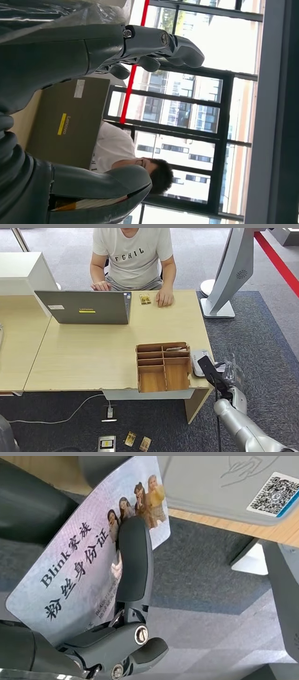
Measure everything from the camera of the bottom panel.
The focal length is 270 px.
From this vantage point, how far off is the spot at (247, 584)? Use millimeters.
1441 mm, roughly.
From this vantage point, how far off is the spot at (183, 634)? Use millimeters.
1726 mm, roughly.
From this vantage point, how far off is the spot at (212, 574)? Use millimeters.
1344 mm, roughly.
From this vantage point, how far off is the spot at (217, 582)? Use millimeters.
1397 mm, roughly.
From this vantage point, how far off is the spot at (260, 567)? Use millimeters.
1322 mm, roughly.
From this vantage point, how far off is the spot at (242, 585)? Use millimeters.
1442 mm, roughly.
